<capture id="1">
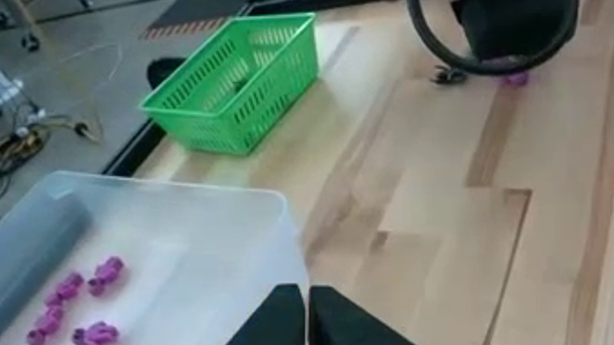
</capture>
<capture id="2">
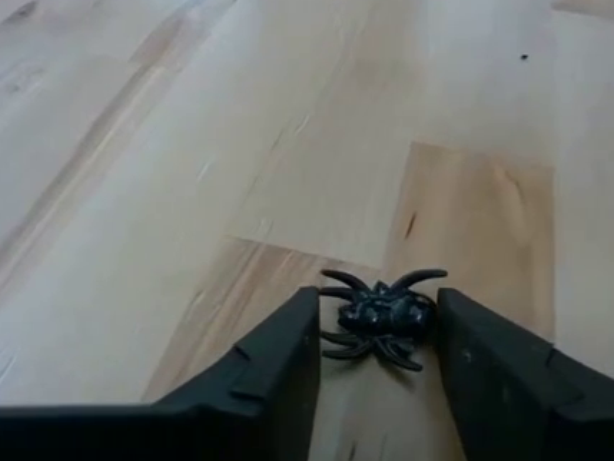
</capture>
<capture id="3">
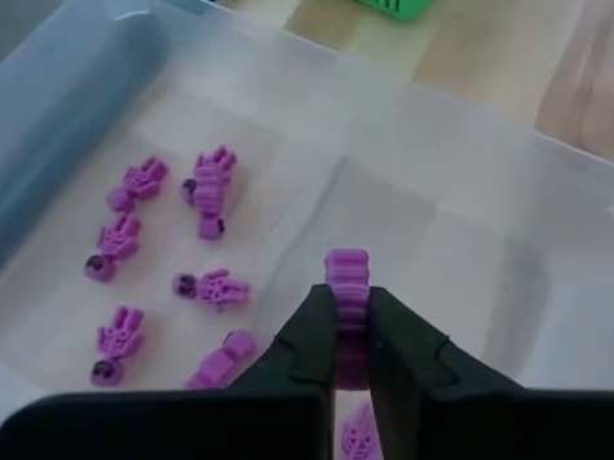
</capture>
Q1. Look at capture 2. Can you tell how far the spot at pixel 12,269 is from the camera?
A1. The spot at pixel 12,269 sits about 12.5 centimeters away.

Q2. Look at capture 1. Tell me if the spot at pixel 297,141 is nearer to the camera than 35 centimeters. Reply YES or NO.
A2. NO

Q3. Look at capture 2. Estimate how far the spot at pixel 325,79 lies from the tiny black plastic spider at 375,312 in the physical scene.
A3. About 9.3 centimeters apart.

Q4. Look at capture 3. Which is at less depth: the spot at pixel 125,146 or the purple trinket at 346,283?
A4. The nearer one is the purple trinket at 346,283.

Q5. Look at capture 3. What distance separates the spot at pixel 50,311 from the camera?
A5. Somewhere near 19.4 centimeters.

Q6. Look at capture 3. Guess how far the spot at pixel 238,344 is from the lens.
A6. Maybe 17.6 centimeters.

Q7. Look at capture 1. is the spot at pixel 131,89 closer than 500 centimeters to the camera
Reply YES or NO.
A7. YES

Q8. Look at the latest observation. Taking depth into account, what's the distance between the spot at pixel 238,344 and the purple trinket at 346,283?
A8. Looks like 8.8 centimeters.

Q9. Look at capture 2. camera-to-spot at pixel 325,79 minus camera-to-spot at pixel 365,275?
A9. Depth difference is 4.6 centimeters.

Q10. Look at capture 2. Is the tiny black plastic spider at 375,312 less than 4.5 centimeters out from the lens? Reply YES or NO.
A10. NO

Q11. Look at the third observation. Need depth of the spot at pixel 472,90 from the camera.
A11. The camera is 23.2 centimeters from the spot at pixel 472,90.

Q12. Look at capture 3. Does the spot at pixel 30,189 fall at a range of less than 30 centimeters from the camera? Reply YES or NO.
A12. YES

